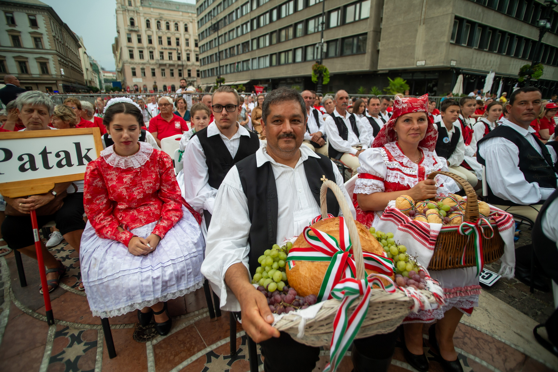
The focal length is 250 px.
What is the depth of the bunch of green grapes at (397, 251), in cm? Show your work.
Edges: (373, 227), (405, 276)
Physical size ≈ 34.0 cm
Size in pixels = √((405 - 373)² + (276 - 227)²) = 59 px
Depth = focal length · physical size / size in pixels = 250 · 34.0 / 59 = 144.1 cm
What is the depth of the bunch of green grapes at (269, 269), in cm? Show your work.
Edges: (273, 244), (273, 291)
Physical size ≈ 25.5 cm
Size in pixels = 291 - 244 = 47 px
Depth = focal length · physical size / size in pixels = 250 · 25.5 / 47 = 135.6 cm
